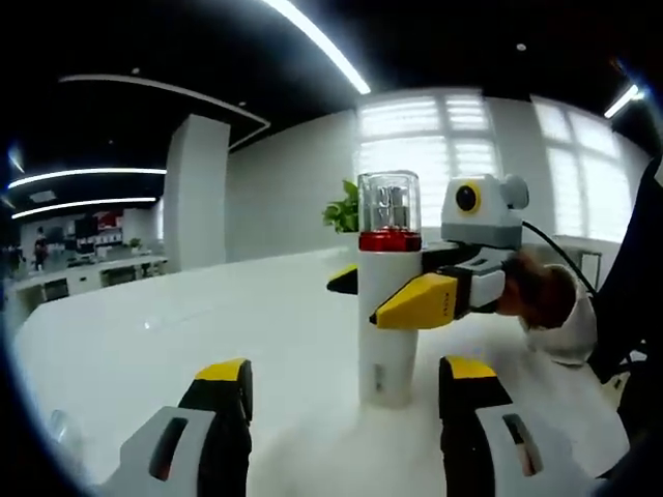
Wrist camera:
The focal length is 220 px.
[INFO] depth at the spot at [484, 215]: 15cm
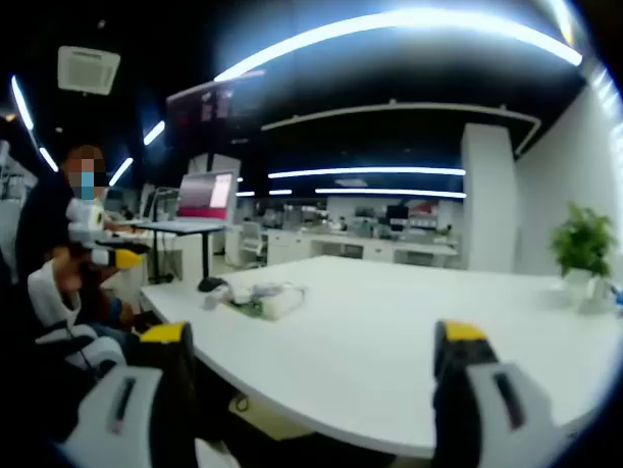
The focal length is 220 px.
[INFO] depth at the spot at [174, 349]: 7cm
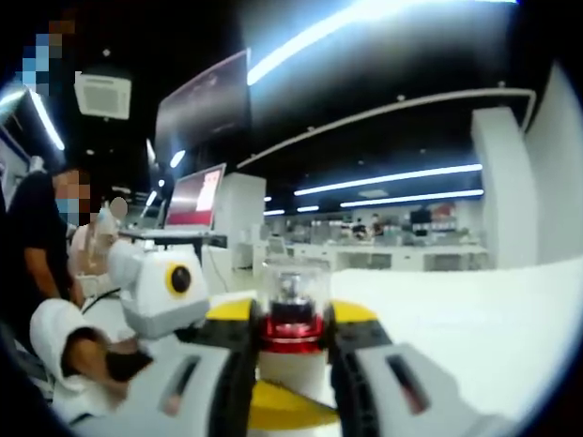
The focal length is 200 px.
[INFO] depth at the spot at [360, 76]: 184cm
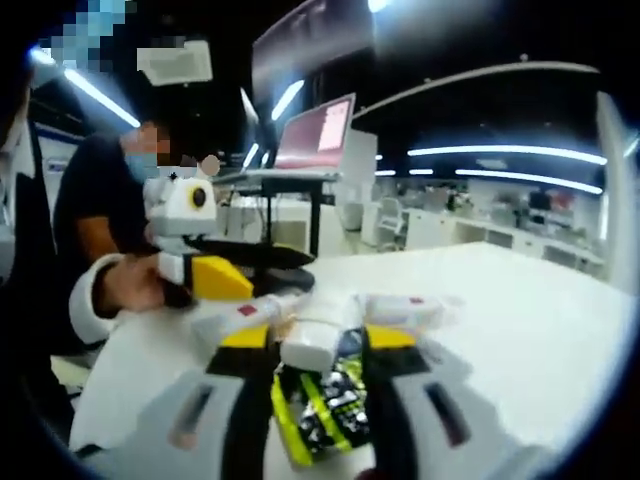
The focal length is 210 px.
[INFO] depth at the spot at [418, 331]: 19cm
